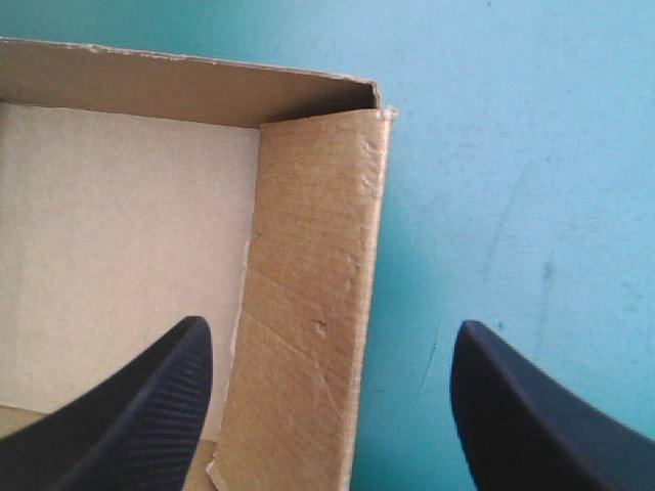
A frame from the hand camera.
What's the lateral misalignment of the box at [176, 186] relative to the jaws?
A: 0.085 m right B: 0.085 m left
B: 0.085 m left
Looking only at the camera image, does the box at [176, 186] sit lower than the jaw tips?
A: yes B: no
B: no
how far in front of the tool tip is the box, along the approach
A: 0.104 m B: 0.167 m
B: 0.167 m
